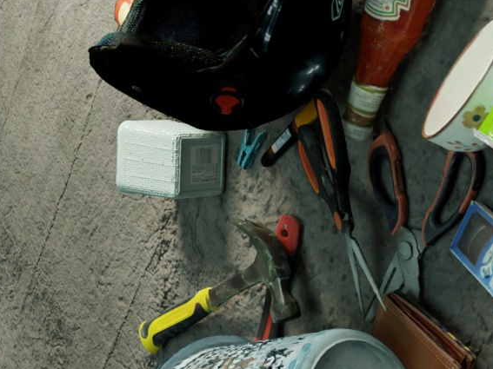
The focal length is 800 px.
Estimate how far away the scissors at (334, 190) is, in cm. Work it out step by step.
Opposite edges: (310, 102), (365, 314)
Physical size across the line of sight: about 21.0 cm
Apparent size = sqrt((365 - 310)^2 + (314 - 102)^2) = 219 px
Distance from the camera = focal length * physical size / apparent size = 800 * 21.0 / 219 = 76.7 cm
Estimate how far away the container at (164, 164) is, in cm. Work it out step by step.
Opposite edges: (116, 159), (225, 159)
Physical size across the line of sight: about 13.1 cm
Apparent size = 225 - 116 = 109 px
Distance from the camera = focal length * physical size / apparent size = 800 * 13.1 / 109 = 96.1 cm
